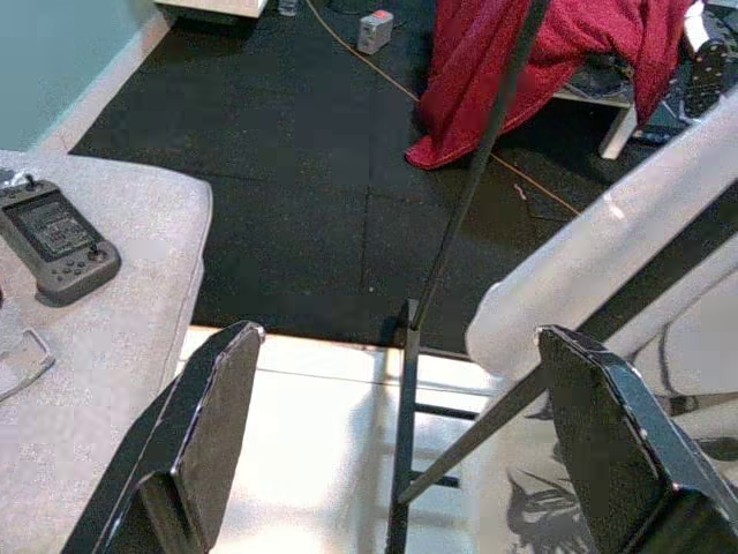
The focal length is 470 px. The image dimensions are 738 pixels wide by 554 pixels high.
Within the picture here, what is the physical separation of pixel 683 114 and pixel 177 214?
48.98 inches

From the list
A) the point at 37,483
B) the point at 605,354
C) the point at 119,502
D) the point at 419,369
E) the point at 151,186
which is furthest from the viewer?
the point at 419,369

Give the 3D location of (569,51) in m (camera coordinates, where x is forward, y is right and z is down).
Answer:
(1.151, 0.488, -0.551)

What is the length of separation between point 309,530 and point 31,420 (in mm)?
456

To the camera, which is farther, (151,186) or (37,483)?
(151,186)

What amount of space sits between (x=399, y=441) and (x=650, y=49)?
1.106 metres

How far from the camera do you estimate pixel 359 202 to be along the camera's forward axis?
1.219 m

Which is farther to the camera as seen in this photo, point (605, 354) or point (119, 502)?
point (605, 354)

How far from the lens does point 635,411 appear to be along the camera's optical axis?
0.075 metres

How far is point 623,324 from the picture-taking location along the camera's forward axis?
0.276 metres

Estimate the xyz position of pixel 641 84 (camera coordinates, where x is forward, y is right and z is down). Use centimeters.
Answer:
(119.1, 69.1, -48.5)

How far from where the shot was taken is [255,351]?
0.107 m

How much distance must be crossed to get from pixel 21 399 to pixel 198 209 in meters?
0.306

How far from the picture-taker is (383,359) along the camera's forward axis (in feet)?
3.104

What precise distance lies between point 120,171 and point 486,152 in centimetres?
50.6

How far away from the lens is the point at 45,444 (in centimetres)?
40.2

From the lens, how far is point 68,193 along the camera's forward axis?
57.8 cm

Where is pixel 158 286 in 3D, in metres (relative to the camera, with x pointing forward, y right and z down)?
(0.536, -0.244, 0.014)

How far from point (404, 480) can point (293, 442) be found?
0.215 metres

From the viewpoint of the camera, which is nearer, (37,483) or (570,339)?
(570,339)

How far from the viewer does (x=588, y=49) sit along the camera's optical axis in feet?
3.739

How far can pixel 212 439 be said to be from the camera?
0.260ft

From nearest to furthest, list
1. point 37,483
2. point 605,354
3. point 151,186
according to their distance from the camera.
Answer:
1. point 605,354
2. point 37,483
3. point 151,186
